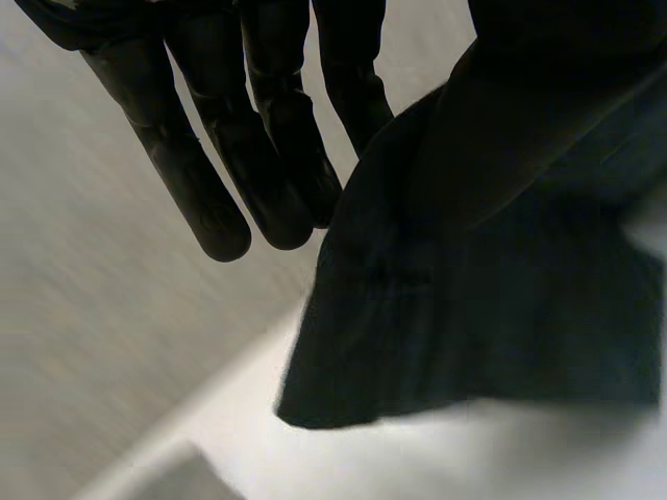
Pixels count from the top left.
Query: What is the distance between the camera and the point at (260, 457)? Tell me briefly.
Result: Looking through the camera, the point at (260, 457) is about 0.378 m away.
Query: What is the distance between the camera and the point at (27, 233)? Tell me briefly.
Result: Looking through the camera, the point at (27, 233) is about 0.483 m away.
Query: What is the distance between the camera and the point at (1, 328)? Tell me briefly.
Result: Looking through the camera, the point at (1, 328) is about 0.472 m away.
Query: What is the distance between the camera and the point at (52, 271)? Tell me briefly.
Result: Looking through the camera, the point at (52, 271) is about 0.495 m away.
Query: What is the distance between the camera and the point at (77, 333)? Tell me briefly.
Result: Looking through the camera, the point at (77, 333) is about 0.507 m away.
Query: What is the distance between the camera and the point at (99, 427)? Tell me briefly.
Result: Looking through the camera, the point at (99, 427) is about 0.520 m away.
